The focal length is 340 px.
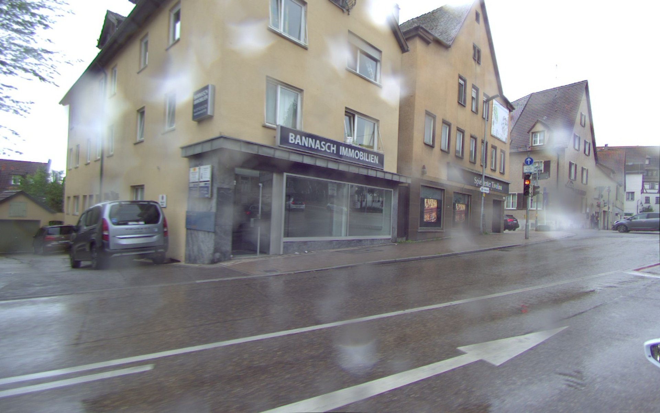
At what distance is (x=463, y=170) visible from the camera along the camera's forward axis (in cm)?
1990

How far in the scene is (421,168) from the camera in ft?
53.4

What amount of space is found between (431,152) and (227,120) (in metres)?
11.3

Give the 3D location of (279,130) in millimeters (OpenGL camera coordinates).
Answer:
(-1549, 2199, -9920)

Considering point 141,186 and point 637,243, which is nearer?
point 141,186

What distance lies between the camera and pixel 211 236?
8.84 metres

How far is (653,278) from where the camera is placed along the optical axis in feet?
24.2

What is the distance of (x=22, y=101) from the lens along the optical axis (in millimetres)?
10705

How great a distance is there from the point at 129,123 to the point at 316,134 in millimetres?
8696

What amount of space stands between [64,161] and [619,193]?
3050 inches

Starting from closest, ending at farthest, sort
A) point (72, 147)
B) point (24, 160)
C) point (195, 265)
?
1. point (195, 265)
2. point (72, 147)
3. point (24, 160)

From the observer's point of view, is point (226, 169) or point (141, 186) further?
point (141, 186)

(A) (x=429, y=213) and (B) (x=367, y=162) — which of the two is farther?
(A) (x=429, y=213)

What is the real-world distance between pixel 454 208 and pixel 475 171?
3.07 m

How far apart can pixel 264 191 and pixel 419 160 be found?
8.80 meters

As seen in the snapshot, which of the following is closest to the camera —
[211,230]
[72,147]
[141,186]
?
[211,230]

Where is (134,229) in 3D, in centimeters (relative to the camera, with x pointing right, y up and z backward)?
(-550, -53, -941)

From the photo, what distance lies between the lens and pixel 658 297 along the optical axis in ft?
19.4

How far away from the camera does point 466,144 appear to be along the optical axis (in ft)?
66.0

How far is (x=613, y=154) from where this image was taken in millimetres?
54830

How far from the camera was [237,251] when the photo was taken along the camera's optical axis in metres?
9.87

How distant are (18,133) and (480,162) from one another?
22174mm

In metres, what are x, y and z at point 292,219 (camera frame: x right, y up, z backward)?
(-1.73, -0.45, -14.69)
